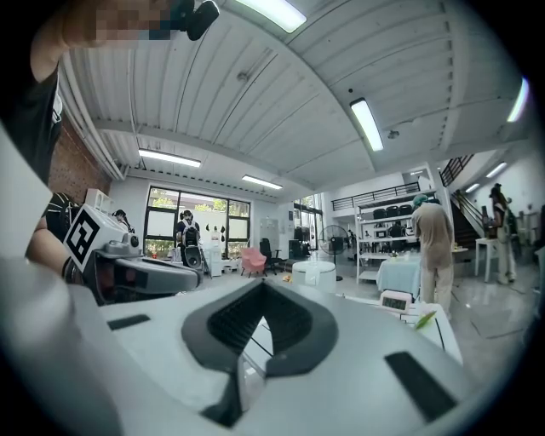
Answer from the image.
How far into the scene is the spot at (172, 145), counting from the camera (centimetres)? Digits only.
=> 196.8
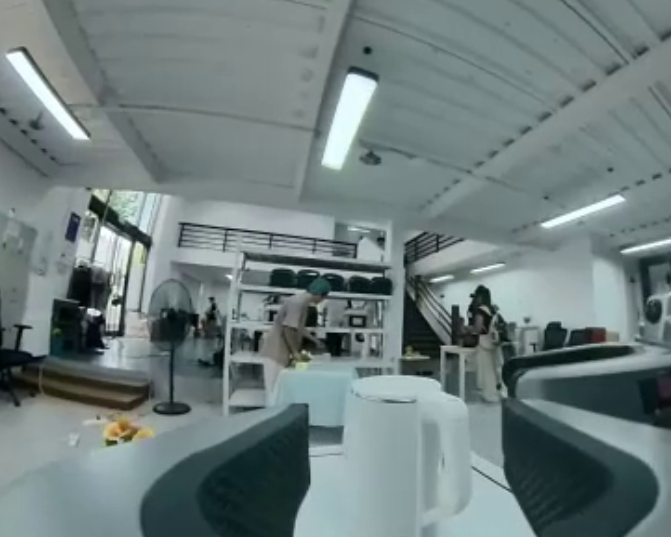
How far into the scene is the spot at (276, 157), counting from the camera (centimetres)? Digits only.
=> 306.4
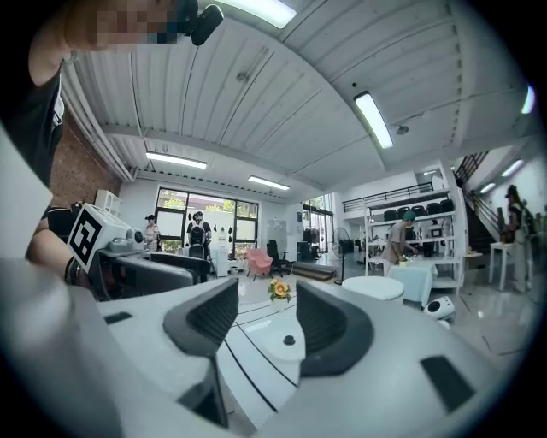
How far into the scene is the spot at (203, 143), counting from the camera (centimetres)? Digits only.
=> 202.3
